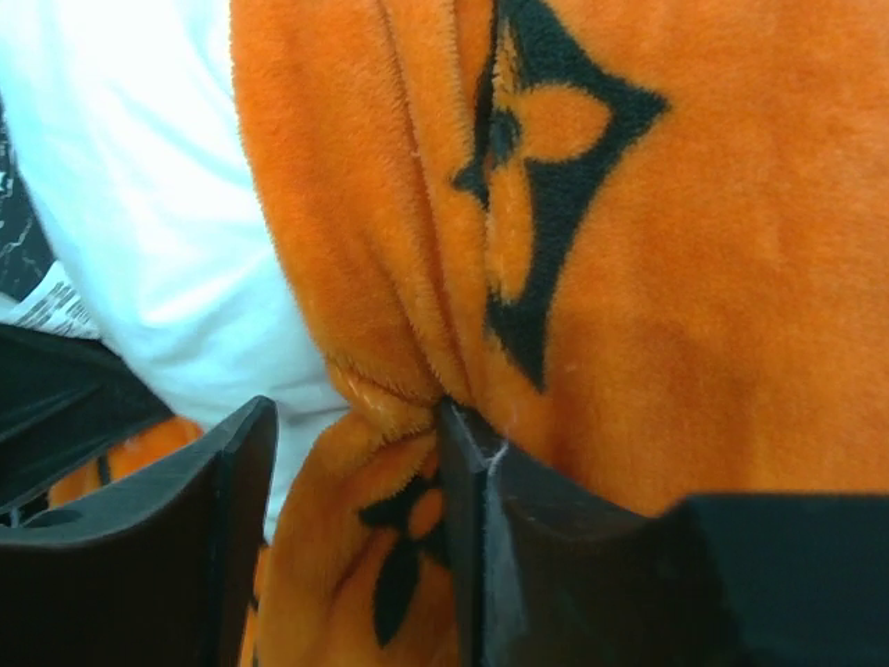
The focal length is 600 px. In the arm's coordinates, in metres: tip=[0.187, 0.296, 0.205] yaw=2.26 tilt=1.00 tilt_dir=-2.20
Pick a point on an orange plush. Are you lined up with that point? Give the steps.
Orange plush: at (621, 202)
Spot straight below the gripper: (355, 411)
Gap right in the image ≈ 0.063 m
Gap up in the image ≈ 0.035 m
Image right, in the arm's axes = (cos(yaw), sin(yaw)) = (cos(2.26), sin(2.26)) = (-0.636, 0.772)
Image up, in the arm's axes = (-sin(yaw), cos(yaw)) = (-0.772, -0.636)
Move = gap right * image right + gap up * image up = 0.063 * (-0.636, 0.772) + 0.035 * (-0.772, -0.636) = (-0.067, 0.026) m
Goal = tip + move = (0.187, 0.296) + (-0.067, 0.026) = (0.120, 0.322) m
Length of the move = sqrt((-0.067)^2 + 0.026^2) = 0.072 m
Lined up (within 0.02 m)? 0.072 >= 0.02, so no
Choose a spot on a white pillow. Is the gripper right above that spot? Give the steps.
White pillow: at (114, 77)
Spot straight below the gripper: (355, 411)
Gap right in the image ≈ -0.043 m
Gap up in the image ≈ 0.077 m
Image right, in the arm's axes = (cos(yaw), sin(yaw)) = (cos(2.26), sin(2.26)) = (-0.636, 0.772)
Image up, in the arm's axes = (-sin(yaw), cos(yaw)) = (-0.772, -0.636)
Move = gap right * image right + gap up * image up = -0.043 * (-0.636, 0.772) + 0.077 * (-0.772, -0.636) = (-0.032, -0.082) m
Goal = tip + move = (0.187, 0.296) + (-0.032, -0.082) = (0.155, 0.214) m
Length of the move = sqrt((-0.032)^2 + (-0.082)^2) = 0.088 m
Lined up (within 0.02 m)? 0.088 >= 0.02, so no
